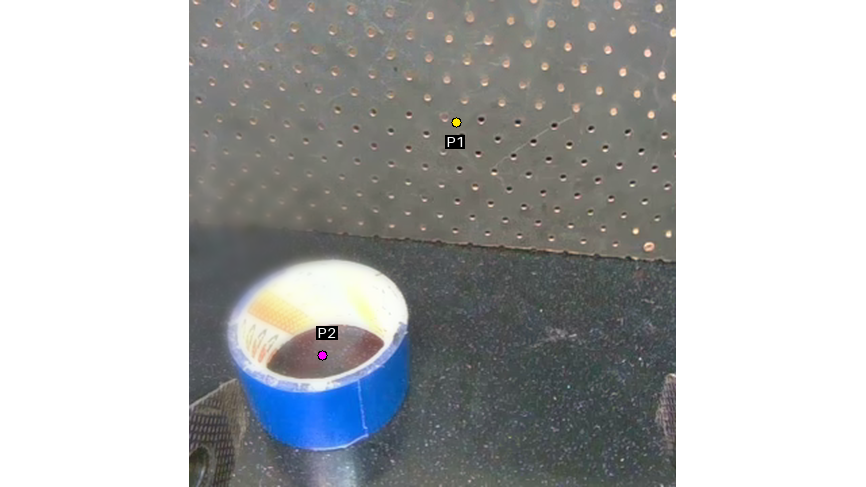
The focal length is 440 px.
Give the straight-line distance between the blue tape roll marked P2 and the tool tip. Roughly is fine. About 193mm
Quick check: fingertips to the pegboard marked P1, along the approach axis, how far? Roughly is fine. About 245mm
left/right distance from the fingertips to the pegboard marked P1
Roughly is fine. 16mm to the left
